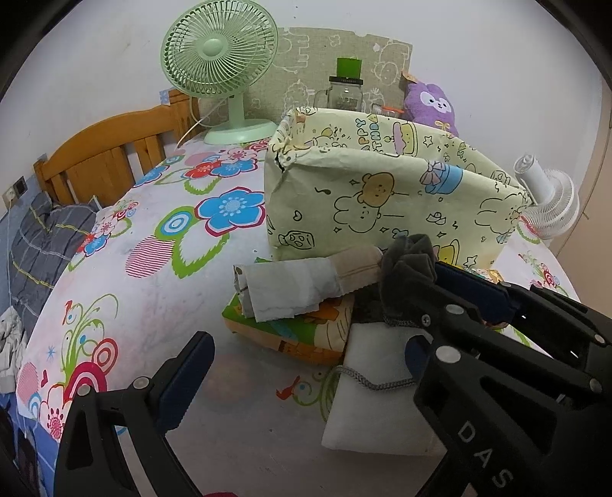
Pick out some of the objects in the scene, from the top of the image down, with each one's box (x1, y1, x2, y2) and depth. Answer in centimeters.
glass jar: [314, 76, 363, 112], 38.2 cm
purple plush toy: [402, 82, 458, 136], 40.8 cm
yellow cartoon storage box: [265, 107, 531, 268], 11.9 cm
white folded cloth: [234, 245, 382, 322], 11.7 cm
white folded cloth: [322, 323, 445, 455], 9.4 cm

